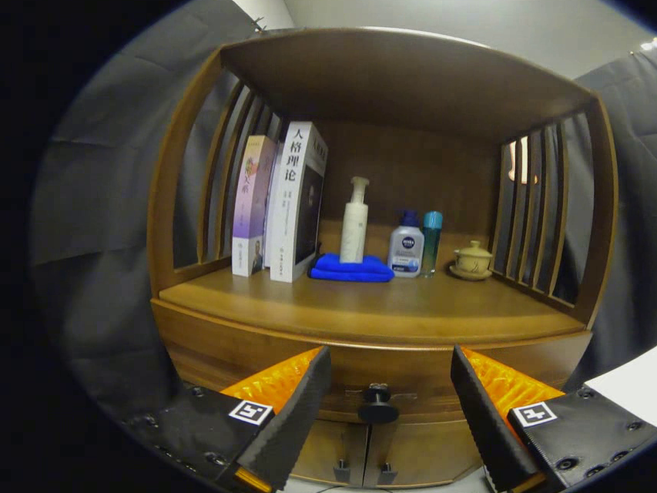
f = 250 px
Input: please estimate depth for the point at 292,259
(Unit: metres)
Output: 0.356 m.
Input: I'd like the distance from the camera to the dark round knob. (Unit: metres)
Write unknown for anything that's not in the picture.
Output: 0.174 m.
Input: Where in the image can you see a white pump bottle? Write unknown for anything that's not in the picture.
Output: 354,222
Input: Compared with the point at 420,408, is the point at 403,191 closer to the camera? Write 1 for yes and 0 for no.
Output: 0
Input: Point to the lidded clay cup, then give the depth in metres. Write unknown for anything that's not in the picture.
Output: 471,261, 0.428 m
Input: Depth to the folded blue cloth, please. (Unit: metres)
Write unknown for anything that's not in the picture.
Output: 0.393 m.
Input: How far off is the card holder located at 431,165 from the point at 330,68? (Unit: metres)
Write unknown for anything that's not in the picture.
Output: unknown
